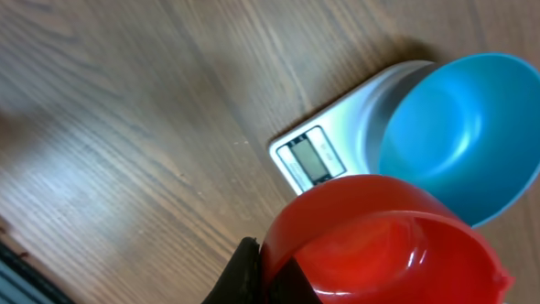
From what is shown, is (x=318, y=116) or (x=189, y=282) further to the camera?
(x=189, y=282)

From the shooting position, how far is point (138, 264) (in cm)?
36.2

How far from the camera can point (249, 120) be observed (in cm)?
32.6

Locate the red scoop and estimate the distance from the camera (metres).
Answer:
(386, 250), 0.101 metres

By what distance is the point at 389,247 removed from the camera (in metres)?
0.100

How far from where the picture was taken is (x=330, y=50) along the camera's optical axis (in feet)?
1.036

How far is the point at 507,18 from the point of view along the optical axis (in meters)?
0.338

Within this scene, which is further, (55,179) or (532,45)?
(532,45)

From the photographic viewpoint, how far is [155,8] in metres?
0.275

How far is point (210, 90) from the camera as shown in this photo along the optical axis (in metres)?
0.308

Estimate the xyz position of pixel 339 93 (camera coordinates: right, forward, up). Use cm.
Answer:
(7.8, 33.3, 6.5)

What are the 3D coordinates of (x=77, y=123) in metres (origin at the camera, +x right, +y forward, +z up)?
(-0.195, 0.297, 0.029)

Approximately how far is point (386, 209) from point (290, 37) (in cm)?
26.6

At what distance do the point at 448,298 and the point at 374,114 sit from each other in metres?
0.213

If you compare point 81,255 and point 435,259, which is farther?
point 81,255

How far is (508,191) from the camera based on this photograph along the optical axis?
11.53 inches

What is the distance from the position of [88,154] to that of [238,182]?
6.38 inches

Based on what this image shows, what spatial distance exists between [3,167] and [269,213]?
0.287 meters
